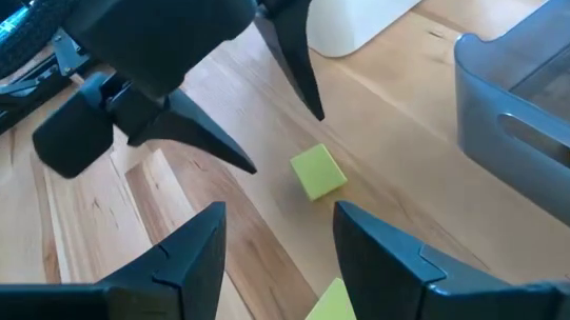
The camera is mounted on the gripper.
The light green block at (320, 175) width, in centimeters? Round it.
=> 3 cm
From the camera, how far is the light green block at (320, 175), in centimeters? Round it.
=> 26 cm
